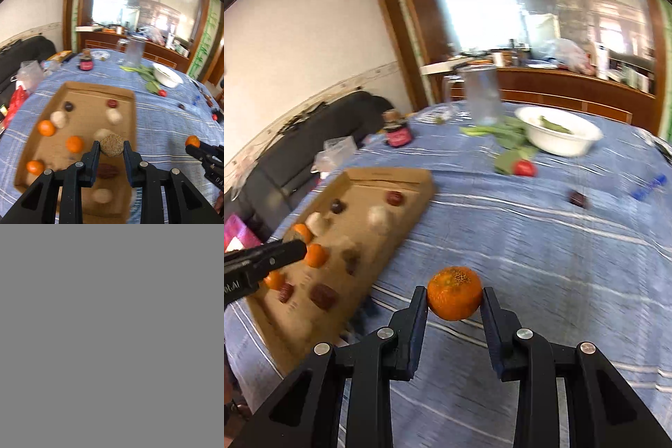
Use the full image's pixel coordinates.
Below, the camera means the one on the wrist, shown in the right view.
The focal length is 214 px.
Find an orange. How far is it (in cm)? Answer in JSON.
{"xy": [454, 293], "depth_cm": 10.8}
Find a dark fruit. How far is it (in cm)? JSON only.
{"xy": [577, 198], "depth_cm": 23.1}
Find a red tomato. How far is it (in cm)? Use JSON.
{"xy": [525, 167], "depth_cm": 27.4}
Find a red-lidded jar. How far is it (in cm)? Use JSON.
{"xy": [397, 134], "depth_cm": 43.2}
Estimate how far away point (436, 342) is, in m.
0.171
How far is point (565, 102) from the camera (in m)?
0.664
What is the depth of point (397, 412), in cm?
13.1
